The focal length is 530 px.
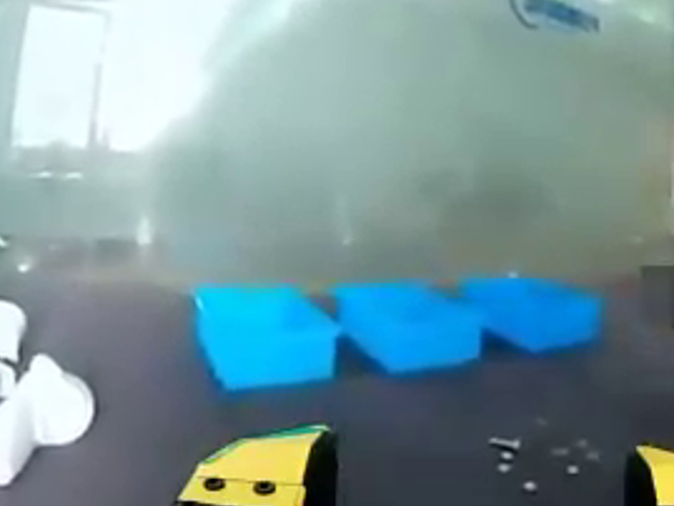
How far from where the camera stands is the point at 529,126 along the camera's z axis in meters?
0.905

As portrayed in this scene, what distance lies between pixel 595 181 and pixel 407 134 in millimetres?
449

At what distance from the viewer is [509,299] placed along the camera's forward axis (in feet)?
2.327

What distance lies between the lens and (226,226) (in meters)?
0.758

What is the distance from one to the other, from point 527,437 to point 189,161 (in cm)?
56.0

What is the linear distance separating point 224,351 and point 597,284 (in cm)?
75.0

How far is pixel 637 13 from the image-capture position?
948 mm

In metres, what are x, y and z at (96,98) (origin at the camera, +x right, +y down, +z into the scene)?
(-0.342, -0.196, 0.656)

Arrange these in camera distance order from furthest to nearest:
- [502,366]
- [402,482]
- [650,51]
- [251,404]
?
1. [650,51]
2. [502,366]
3. [251,404]
4. [402,482]

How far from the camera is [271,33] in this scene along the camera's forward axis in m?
0.718

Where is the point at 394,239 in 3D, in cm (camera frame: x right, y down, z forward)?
(9.3, -2.3, 85.6)

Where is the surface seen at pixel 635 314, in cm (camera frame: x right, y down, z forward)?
(45.0, 10.1, 71.9)

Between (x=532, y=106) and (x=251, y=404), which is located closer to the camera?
(x=251, y=404)

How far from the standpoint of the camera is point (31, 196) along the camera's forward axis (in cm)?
64.9

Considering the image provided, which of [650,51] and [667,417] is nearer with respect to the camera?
[667,417]

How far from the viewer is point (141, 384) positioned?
44.9 centimetres

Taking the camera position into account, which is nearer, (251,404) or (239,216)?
(251,404)

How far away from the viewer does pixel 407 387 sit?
48.0cm

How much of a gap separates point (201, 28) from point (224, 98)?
106mm

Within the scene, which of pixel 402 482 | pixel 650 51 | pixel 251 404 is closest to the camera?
pixel 402 482

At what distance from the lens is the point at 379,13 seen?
0.765m

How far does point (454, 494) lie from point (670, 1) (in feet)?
4.050

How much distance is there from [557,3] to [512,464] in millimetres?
874
